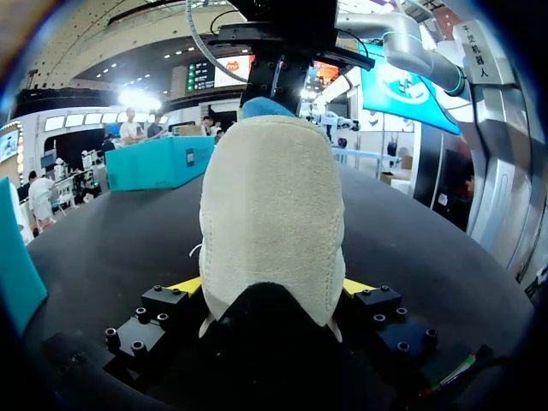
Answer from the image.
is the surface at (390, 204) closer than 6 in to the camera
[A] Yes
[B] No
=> B
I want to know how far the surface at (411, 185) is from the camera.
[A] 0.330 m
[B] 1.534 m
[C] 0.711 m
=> B
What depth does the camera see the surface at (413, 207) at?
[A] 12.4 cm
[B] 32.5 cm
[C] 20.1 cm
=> B
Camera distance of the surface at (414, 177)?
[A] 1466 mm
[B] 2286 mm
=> A
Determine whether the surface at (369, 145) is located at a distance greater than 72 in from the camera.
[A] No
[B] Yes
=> B
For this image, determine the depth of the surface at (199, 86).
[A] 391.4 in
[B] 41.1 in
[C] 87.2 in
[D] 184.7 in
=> D
